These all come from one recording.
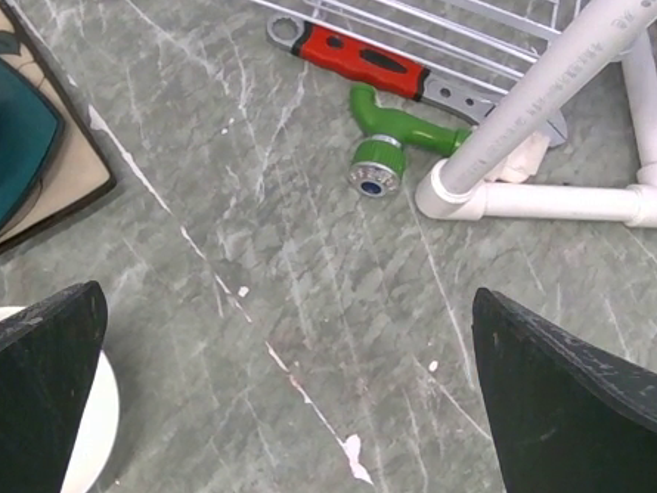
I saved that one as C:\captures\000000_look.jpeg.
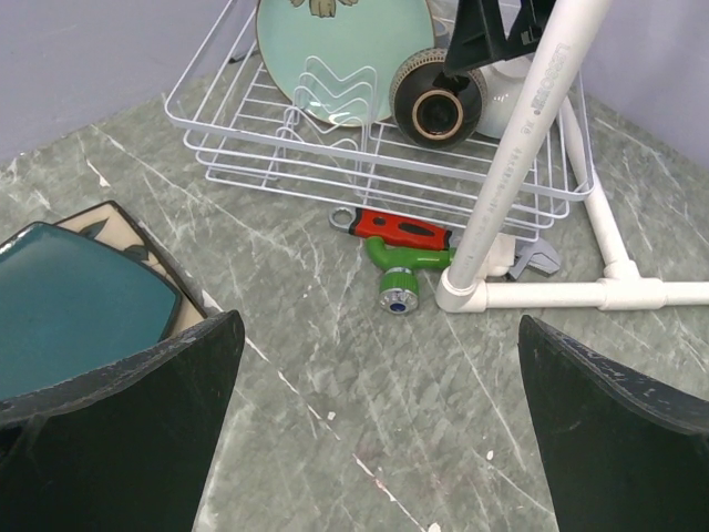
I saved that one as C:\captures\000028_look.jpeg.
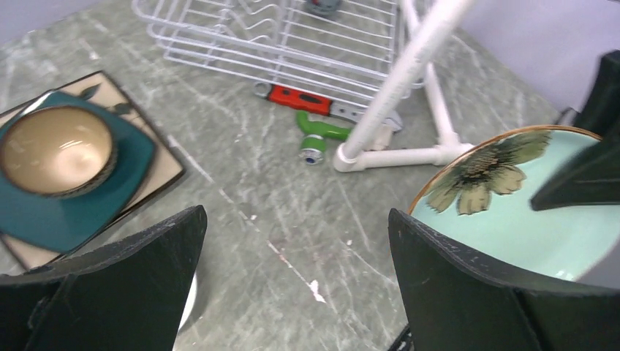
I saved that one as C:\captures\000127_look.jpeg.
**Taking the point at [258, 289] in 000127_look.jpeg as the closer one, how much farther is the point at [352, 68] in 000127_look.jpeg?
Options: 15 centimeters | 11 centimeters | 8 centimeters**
15 centimeters

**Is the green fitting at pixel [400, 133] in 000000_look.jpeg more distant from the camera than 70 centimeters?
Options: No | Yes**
No

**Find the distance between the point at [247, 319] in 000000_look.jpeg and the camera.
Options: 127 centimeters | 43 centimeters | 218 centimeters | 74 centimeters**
43 centimeters

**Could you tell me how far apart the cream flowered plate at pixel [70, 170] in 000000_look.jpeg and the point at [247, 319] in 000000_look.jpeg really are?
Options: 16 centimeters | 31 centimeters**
16 centimeters

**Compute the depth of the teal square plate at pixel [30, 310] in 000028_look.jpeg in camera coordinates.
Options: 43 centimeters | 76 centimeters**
43 centimeters

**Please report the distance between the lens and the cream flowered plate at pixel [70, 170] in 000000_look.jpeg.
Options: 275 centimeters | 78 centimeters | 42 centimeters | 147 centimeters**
42 centimeters

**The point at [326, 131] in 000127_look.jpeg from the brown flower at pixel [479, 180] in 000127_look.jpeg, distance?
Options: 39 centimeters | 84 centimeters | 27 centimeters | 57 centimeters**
27 centimeters

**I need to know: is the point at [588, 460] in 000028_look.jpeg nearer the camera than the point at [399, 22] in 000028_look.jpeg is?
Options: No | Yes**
Yes

